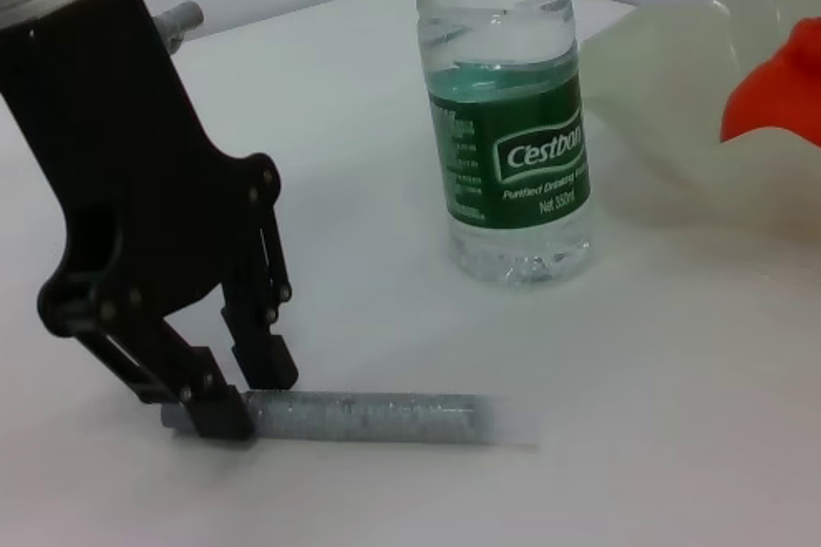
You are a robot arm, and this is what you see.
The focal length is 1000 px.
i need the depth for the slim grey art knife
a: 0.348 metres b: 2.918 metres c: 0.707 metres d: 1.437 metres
a
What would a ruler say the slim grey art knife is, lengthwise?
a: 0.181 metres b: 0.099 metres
b
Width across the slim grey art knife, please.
0.016 metres
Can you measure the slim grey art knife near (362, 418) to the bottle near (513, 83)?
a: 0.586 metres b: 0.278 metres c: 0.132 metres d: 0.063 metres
c
